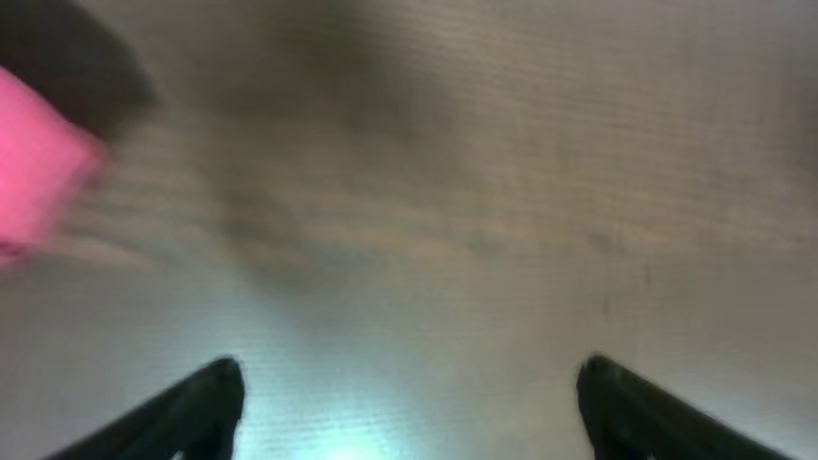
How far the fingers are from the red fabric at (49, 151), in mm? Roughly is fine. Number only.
131

